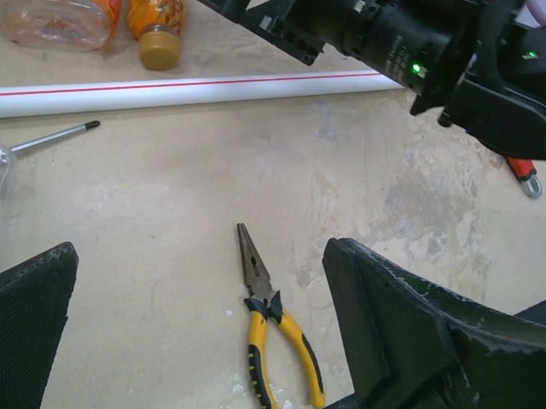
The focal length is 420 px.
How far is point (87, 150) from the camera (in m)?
0.37
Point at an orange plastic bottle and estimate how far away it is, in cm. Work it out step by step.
Location: (156, 15)
Edge pixels: (129, 7), (183, 8)
Span in the image = √((183 − 129)² + (8 − 7)²) = 54 px
Physical span ≈ 5.2 cm
Depth = focal length × physical span / span in the image = 420 × 5.2 / 54 = 40.4 cm
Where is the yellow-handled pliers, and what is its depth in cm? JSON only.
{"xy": [262, 303], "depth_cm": 35.6}
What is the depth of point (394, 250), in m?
0.44
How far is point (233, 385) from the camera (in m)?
0.33
